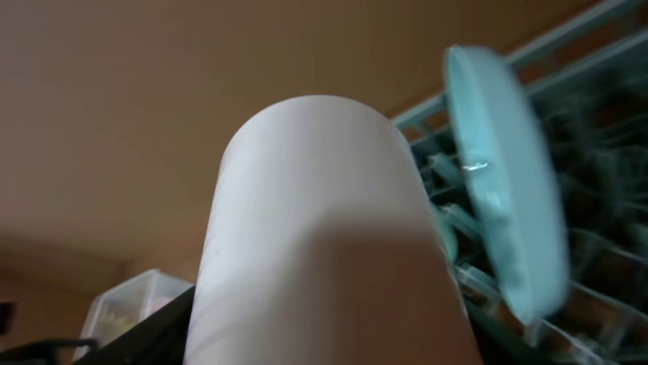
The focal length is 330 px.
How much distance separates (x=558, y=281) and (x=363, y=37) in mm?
328

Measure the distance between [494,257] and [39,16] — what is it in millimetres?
513

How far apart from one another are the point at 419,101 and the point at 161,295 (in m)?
0.557

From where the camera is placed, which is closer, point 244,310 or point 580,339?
point 244,310

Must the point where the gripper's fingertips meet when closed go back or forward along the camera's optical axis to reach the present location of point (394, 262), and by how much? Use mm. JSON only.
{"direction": "back", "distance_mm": 28}

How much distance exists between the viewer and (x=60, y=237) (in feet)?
2.936

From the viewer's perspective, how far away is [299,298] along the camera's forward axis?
0.197 ft

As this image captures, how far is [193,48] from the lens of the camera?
39.8 centimetres

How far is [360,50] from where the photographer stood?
40.5 centimetres

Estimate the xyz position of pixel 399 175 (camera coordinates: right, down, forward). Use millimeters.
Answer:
(20, -1, 85)

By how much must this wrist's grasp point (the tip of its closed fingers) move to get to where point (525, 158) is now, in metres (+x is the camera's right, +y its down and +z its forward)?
(0.089, -0.045, 0.046)

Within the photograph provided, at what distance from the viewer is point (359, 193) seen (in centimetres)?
7.5

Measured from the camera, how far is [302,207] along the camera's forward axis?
0.072 meters

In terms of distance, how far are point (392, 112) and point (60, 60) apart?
44.4 cm

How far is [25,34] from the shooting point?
1.243ft

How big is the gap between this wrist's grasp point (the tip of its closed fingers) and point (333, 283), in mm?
37

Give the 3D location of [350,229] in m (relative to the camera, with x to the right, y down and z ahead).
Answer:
(0.006, 0.010, 0.068)

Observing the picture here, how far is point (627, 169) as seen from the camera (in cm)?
24.8

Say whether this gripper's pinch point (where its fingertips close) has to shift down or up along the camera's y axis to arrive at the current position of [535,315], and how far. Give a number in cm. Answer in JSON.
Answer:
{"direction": "down", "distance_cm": 3.7}

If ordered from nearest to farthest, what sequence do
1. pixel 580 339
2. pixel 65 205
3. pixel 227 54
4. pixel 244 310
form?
pixel 244 310 < pixel 580 339 < pixel 227 54 < pixel 65 205

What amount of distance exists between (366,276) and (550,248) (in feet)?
0.407

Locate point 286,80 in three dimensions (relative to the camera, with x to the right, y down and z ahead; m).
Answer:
(-0.047, -0.137, 0.446)

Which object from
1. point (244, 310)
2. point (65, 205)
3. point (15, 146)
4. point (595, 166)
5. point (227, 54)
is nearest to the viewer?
point (244, 310)

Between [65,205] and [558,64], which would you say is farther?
[65,205]

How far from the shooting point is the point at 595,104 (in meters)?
0.280

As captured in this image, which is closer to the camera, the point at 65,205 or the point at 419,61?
the point at 419,61
